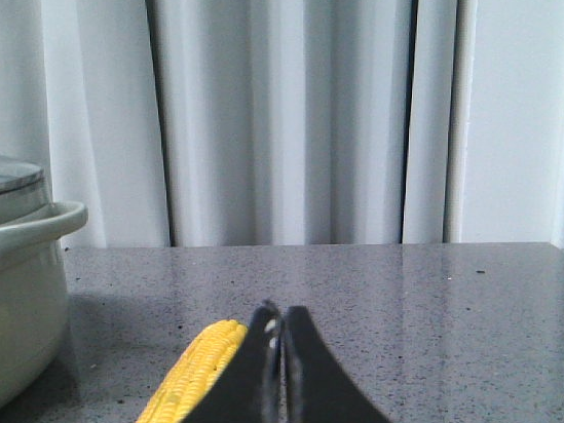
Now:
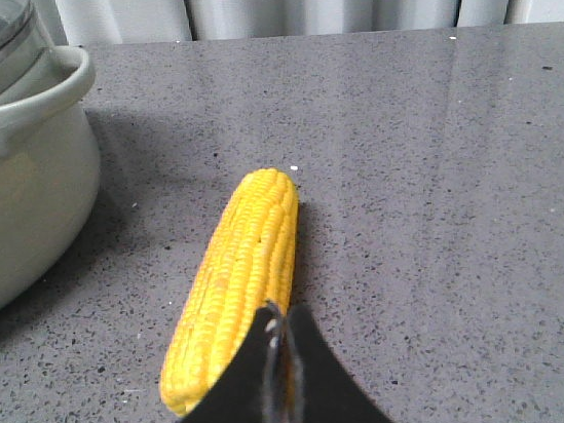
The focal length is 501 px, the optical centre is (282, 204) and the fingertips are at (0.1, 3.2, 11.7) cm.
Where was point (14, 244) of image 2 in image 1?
out of view
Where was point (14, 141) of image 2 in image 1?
[5, 261]
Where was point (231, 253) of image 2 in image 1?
[186, 376]
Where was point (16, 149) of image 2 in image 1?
[2, 274]
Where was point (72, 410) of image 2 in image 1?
out of view
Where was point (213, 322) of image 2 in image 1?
out of view
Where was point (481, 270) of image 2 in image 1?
[433, 421]
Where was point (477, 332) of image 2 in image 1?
out of view
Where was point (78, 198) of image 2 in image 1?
[42, 341]
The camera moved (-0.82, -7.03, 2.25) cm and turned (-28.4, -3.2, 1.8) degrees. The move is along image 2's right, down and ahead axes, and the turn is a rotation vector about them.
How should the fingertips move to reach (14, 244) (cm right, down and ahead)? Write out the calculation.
In image 1: out of view, so can't triangulate
Depth ≈ 26.8 cm
Right of the camera ≈ -14.1 cm
Down from the camera ≈ 2.1 cm
From the fingertips = (right, down, depth) − fingertips = (-14.1, 2.1, 26.8) − (0.1, 3.2, 11.7) = (-14.2, -1.1, 15.1) cm
Would closing now pinch that exact spot? no
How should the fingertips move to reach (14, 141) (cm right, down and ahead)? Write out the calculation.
In image 1: (5, 261)
Lens distortion: small
Without the rotation = (5, 261) rotated by (28.4, 3.2, -1.8) degrees = (22, 14)
Shift in y = 14 − 141 = -127 px
Pixels from centre = 14 − 204 = -190 px
Depth = (focal length × move down − pixels from centre × move ahead) / shift = (501 × (-7.03) − (-190) × 2.25) / (-127) = (-3522.03 − (-427.5)) / (-127) = -3094.53 / (-127) = 24.4 cm
Right of the camera ≈ -12.9 cm
Down from the camera ≈ -3.1 cm
From the fingertips = (right, down, depth) − fingertips = (-12.9, -3.1, 24.4) − (0.1, 3.2, 11.7) = (-13.0, -6.3, 12.7) cm
Would closing now pinch that exact spot? no
